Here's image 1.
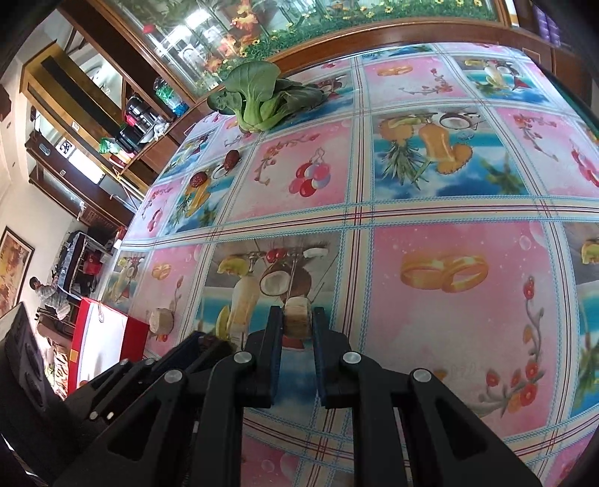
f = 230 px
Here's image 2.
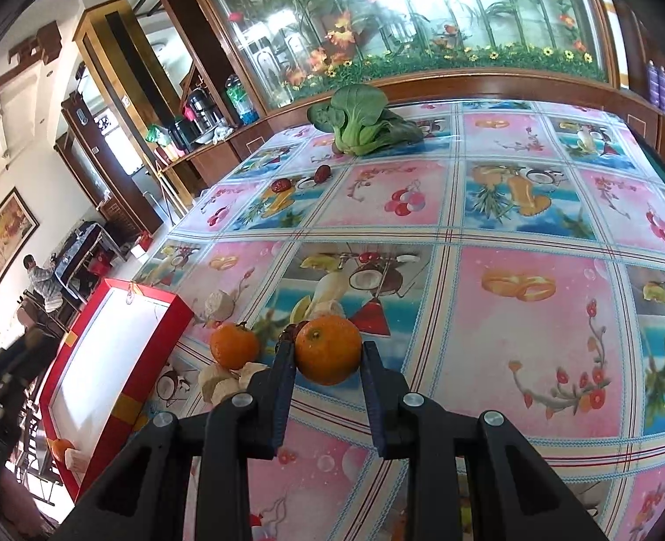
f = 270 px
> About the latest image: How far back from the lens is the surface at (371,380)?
3.5 inches
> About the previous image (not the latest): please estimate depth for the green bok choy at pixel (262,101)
9.9 inches
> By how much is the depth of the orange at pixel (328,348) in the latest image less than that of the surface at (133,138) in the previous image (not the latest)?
41.8 inches
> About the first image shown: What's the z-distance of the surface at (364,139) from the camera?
7.4 inches
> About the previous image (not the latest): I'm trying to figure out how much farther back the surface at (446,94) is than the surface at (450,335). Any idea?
3.0 inches
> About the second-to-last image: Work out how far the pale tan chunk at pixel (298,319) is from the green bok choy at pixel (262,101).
10.8 inches
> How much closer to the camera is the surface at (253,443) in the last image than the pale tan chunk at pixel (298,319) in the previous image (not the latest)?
2.1 inches
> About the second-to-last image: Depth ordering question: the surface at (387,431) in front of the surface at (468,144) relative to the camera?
yes
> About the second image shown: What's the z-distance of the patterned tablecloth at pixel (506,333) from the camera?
5.1 inches
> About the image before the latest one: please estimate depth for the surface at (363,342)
4.5 inches
